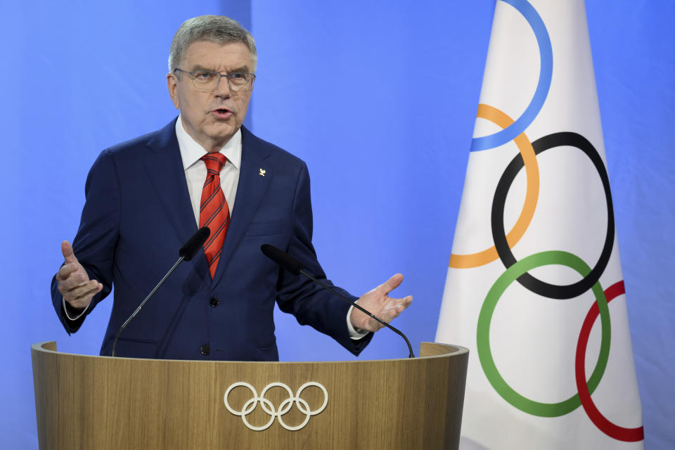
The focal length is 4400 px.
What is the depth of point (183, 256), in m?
7.64
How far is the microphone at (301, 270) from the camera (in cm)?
769.5
